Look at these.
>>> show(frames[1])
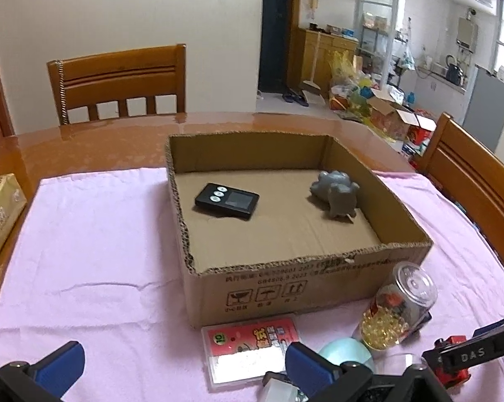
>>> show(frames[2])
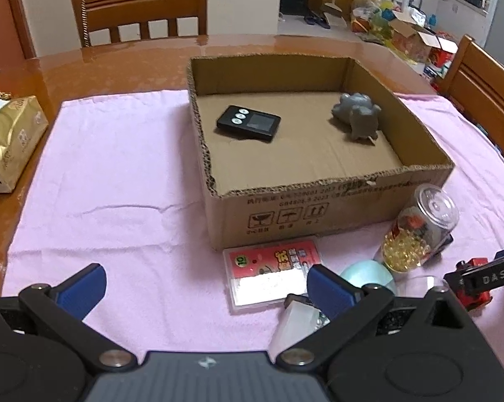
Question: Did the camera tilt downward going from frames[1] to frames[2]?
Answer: yes

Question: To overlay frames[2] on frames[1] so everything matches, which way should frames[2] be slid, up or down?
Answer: down

